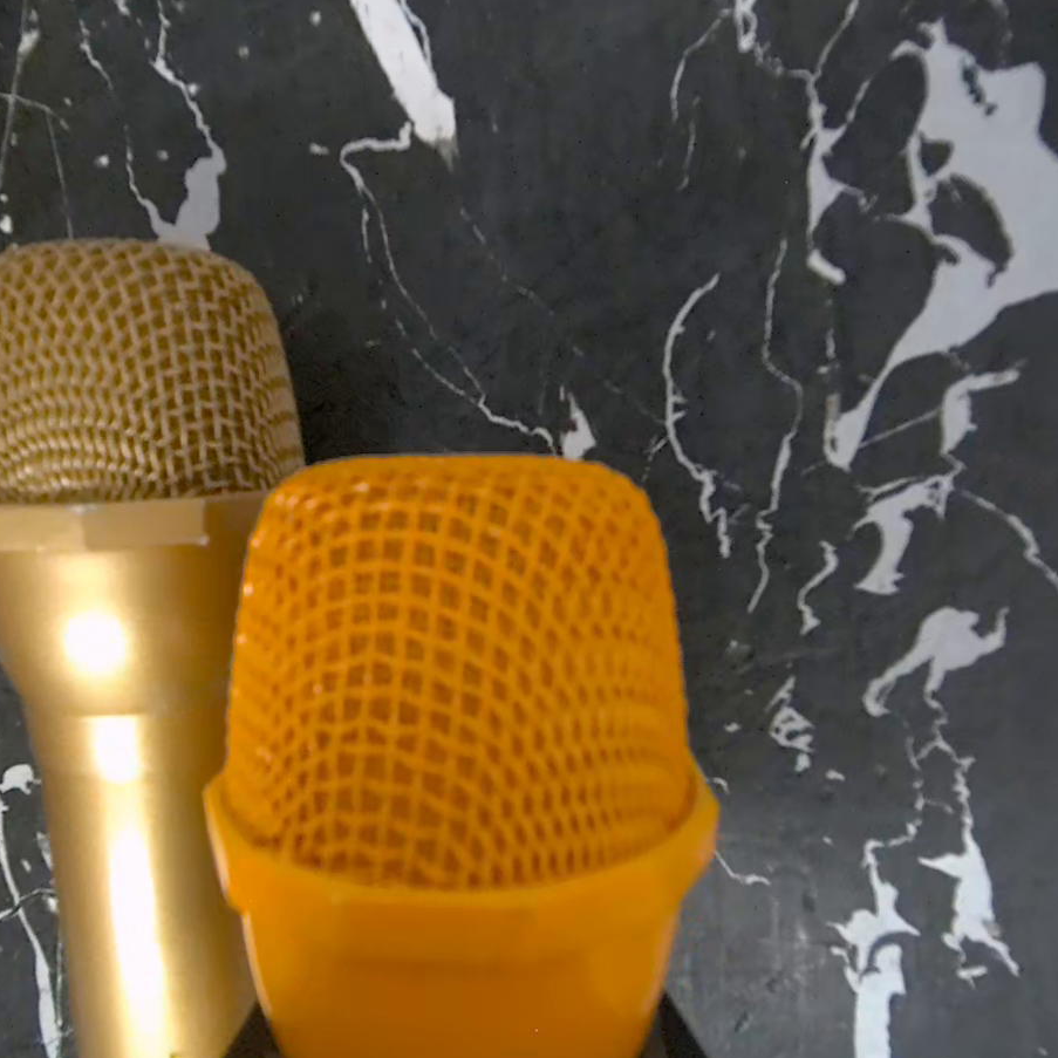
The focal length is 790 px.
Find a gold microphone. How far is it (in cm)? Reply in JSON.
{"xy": [121, 404], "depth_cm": 9.3}
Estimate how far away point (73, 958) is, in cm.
11.5
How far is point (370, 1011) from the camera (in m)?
0.068
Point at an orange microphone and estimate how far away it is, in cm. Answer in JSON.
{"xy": [457, 800], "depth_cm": 6.7}
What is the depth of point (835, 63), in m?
0.115
